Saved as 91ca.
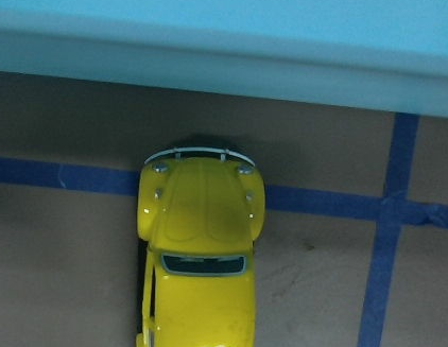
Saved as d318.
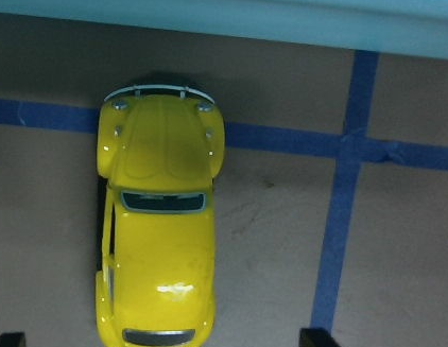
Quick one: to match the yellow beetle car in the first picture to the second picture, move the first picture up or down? up
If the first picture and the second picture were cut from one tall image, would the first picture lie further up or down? up
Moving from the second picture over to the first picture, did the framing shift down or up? up
